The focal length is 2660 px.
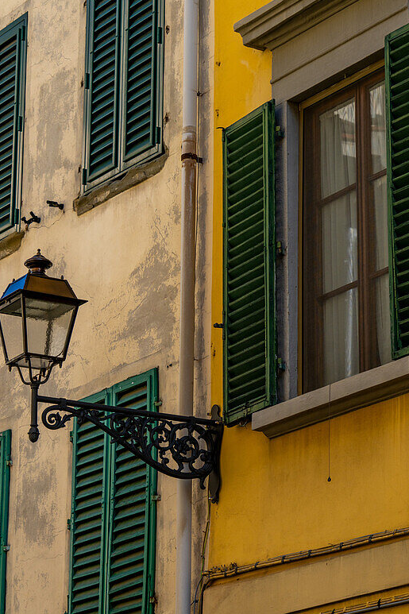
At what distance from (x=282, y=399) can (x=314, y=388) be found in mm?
199

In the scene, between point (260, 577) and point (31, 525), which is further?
point (31, 525)

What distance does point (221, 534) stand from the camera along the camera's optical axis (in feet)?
48.1

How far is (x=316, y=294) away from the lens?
14531 mm

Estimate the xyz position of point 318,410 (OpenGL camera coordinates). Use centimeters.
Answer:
(58, -53, -1358)

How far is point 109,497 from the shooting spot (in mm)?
16337

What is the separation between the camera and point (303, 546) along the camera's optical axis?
1359 cm

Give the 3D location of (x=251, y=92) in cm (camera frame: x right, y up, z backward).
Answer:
(28, 126, -1565)

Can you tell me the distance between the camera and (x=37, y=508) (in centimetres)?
1768

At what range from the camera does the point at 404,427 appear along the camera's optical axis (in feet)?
42.0

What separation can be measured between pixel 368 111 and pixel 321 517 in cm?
231

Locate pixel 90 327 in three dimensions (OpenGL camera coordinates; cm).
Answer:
(-75, -14, -1752)

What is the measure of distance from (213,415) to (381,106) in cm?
211

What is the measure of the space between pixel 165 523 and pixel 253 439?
1.25 m

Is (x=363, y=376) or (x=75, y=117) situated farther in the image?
(x=75, y=117)

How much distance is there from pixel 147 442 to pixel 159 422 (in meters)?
1.55

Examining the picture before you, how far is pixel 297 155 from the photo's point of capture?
15000 mm

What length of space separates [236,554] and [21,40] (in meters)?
6.87

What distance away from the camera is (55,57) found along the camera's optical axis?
1941cm

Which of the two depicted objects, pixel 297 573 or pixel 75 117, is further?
pixel 75 117

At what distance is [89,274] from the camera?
17.8m
